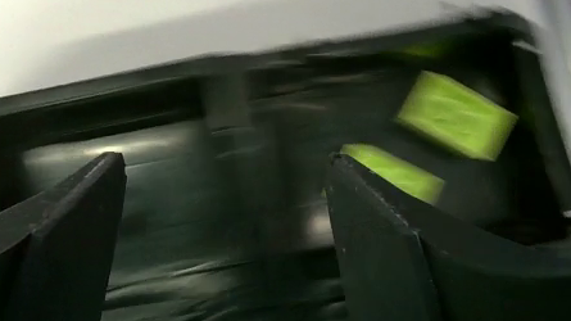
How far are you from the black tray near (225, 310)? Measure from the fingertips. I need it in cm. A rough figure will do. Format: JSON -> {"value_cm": 11}
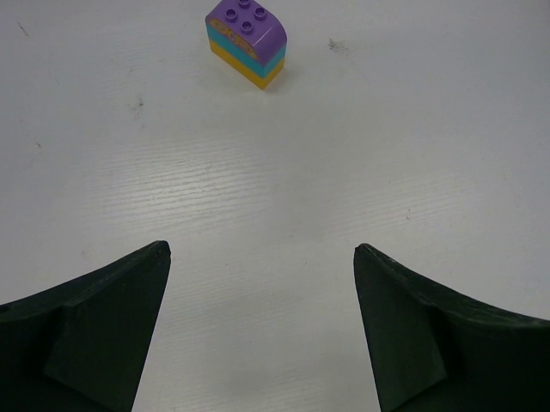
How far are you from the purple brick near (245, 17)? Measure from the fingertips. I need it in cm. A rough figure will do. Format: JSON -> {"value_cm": 20}
